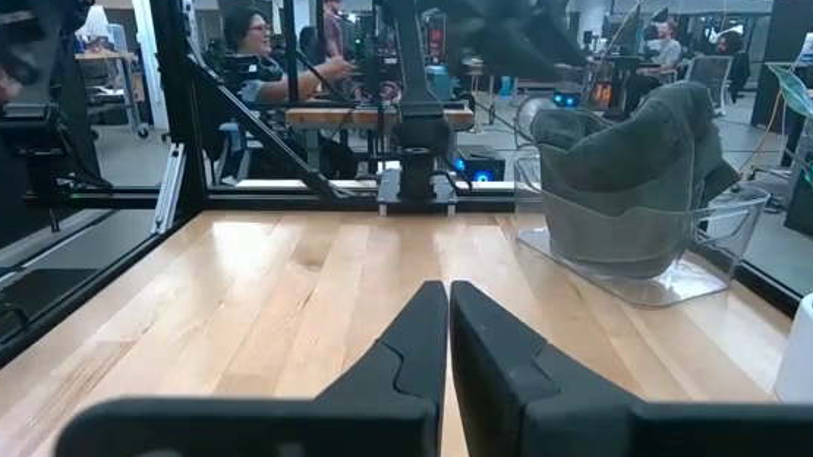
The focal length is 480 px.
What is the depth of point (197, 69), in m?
0.731
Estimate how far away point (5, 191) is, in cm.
312.0
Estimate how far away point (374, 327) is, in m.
0.467
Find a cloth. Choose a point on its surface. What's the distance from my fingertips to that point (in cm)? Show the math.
Where the fingertips would meet: at (450, 317), depth ≈ 10.9 cm
Cloth: at (640, 170), depth ≈ 49.8 cm
Ahead = object depth − fingertip depth = 49.8 − 10.9 = 38.9 cm
Right of the fingertips ≈ 23.7 cm
Down from the fingertips ≈ -8.7 cm
Distance = √(ahead² + right² + down²) = √(38.9² + 23.7² + (-8.7)²) = 46.4 cm
